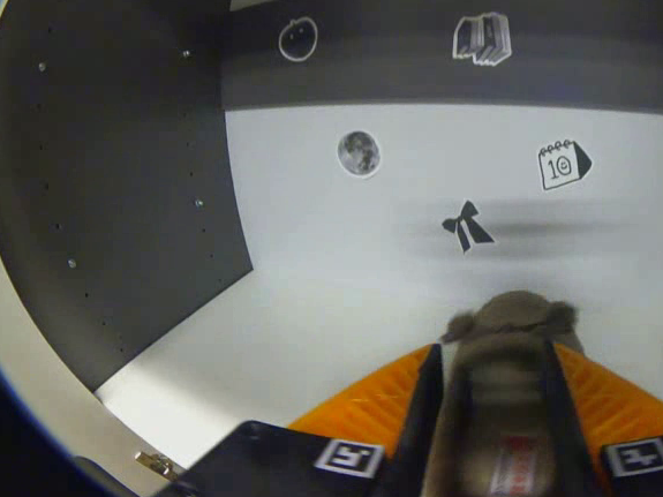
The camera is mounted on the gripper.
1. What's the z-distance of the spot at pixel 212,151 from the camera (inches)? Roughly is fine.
15 in
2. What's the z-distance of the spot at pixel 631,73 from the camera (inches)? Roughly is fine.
7 in
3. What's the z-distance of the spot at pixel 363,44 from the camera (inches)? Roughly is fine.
10 in
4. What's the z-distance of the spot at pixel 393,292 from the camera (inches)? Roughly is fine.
15 in
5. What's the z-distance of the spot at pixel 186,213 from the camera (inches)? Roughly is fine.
14 in
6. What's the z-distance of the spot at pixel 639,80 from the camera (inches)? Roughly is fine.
7 in
